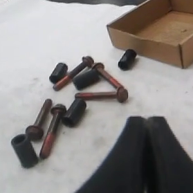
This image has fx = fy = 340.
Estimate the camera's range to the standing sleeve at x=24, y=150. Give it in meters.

Around 0.349 m.

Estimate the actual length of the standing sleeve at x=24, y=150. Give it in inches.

About 1.4 in.

